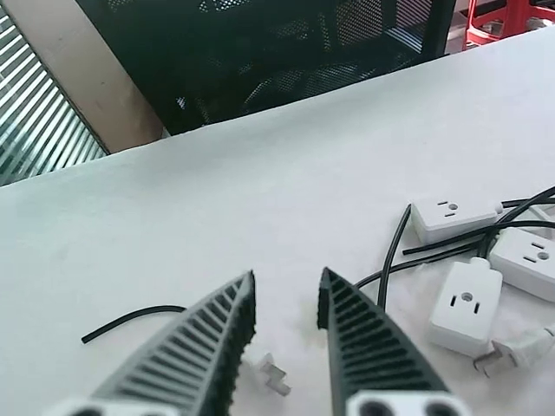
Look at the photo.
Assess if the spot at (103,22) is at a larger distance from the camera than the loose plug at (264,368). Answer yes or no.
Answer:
Yes
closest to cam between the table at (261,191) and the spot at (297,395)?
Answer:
The spot at (297,395)
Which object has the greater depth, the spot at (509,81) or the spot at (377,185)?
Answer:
The spot at (509,81)
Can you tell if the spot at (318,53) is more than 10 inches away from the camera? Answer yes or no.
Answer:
Yes
